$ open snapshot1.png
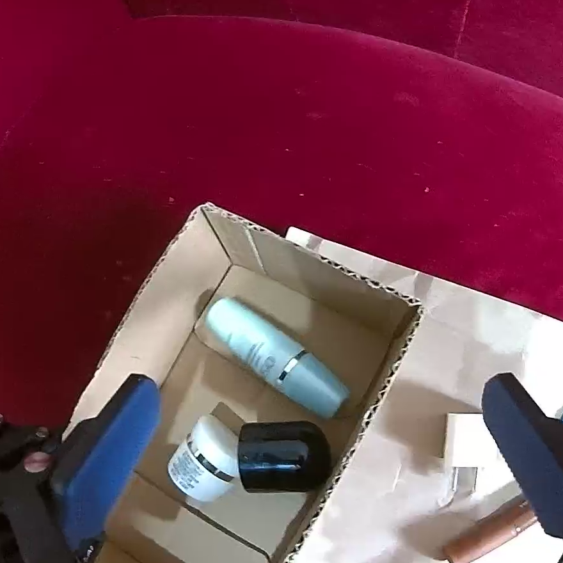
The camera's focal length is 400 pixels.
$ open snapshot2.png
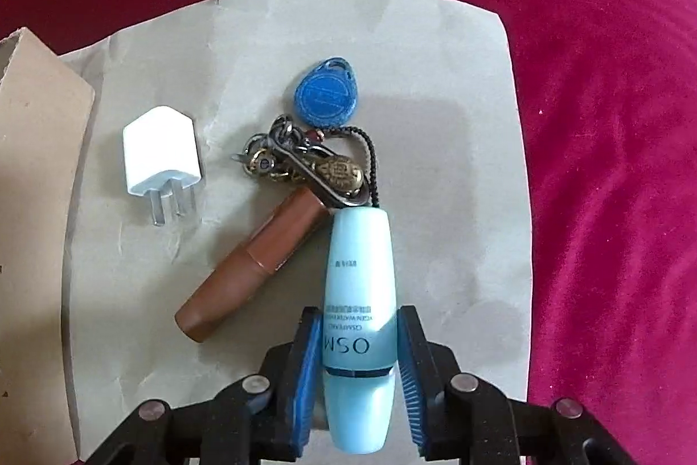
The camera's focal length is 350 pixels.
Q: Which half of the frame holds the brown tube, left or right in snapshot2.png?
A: left
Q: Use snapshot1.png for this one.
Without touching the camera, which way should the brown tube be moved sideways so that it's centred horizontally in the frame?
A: left
